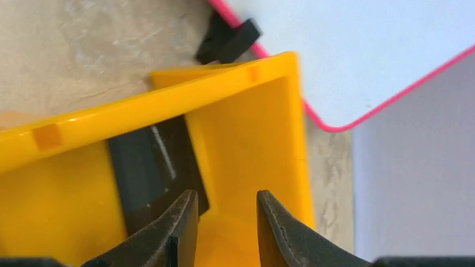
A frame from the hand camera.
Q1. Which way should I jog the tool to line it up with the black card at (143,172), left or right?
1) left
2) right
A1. 1) left

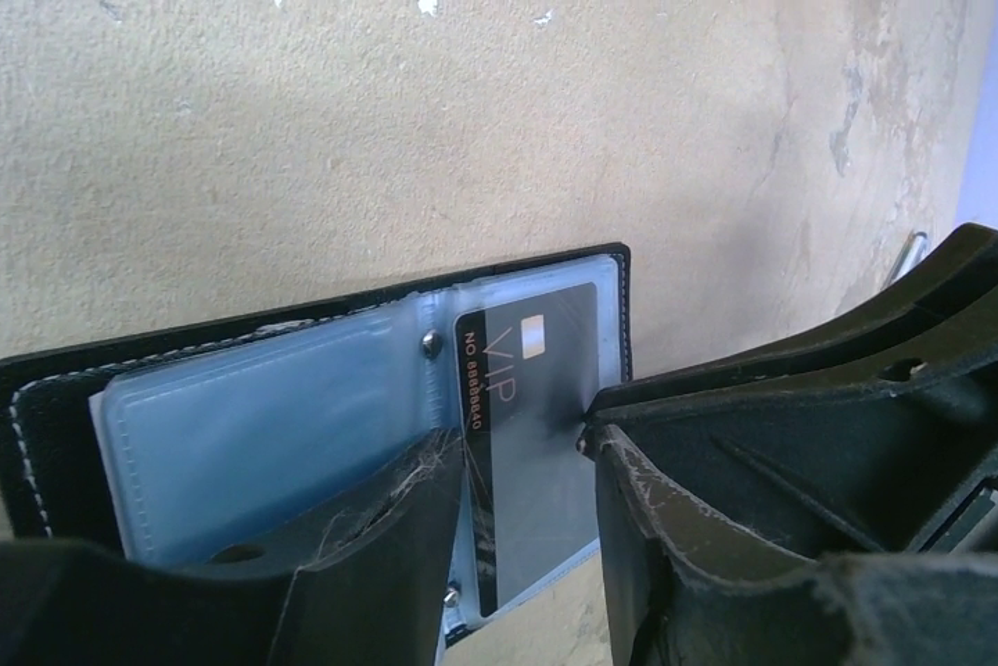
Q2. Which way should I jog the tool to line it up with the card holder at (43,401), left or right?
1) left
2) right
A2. 1) left

